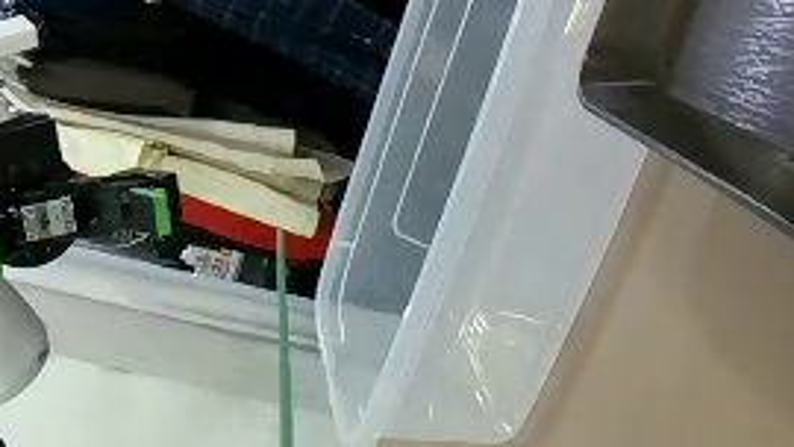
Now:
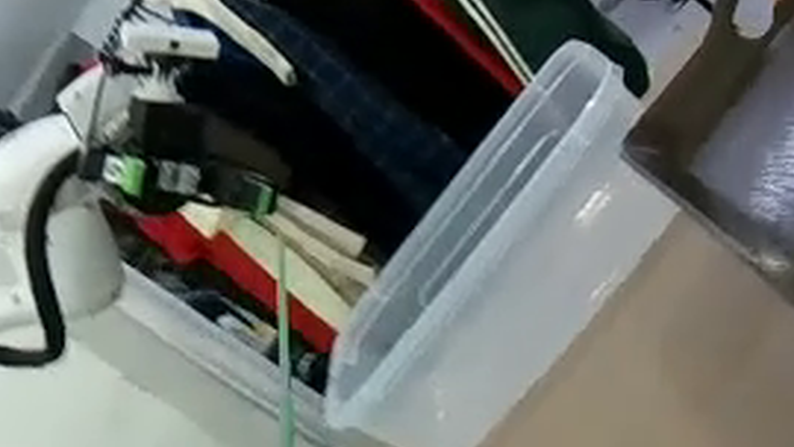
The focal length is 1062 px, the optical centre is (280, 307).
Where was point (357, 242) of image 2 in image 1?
[288, 137]
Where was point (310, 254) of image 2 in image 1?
[245, 168]
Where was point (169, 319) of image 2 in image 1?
[131, 284]
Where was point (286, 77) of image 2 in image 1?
out of view
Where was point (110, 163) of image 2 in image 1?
out of view
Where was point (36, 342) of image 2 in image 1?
out of view
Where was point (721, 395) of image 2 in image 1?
out of view
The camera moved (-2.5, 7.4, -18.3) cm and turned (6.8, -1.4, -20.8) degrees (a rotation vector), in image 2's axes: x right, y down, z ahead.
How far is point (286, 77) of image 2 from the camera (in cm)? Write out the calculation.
Match in image 1: out of view, so can't triangulate
Estimated depth ≈ 189.0 cm
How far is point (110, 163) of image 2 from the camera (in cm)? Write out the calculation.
Match in image 1: out of view, so can't triangulate
Estimated depth ≈ 72.6 cm
